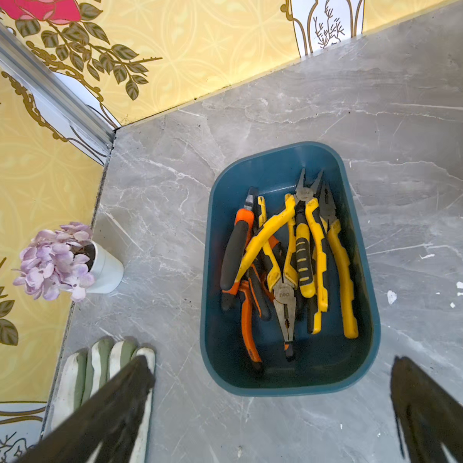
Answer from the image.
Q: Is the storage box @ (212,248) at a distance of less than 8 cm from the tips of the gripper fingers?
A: no
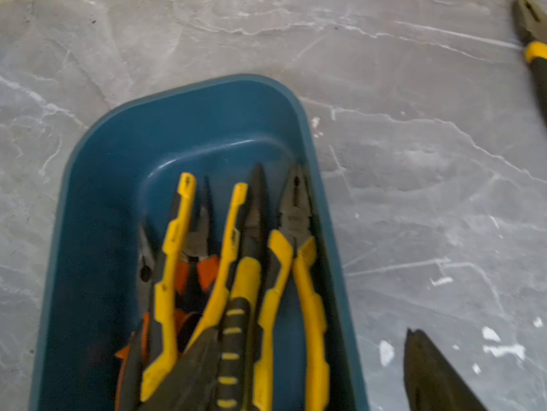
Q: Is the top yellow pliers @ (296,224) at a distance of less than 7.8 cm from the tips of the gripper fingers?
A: no
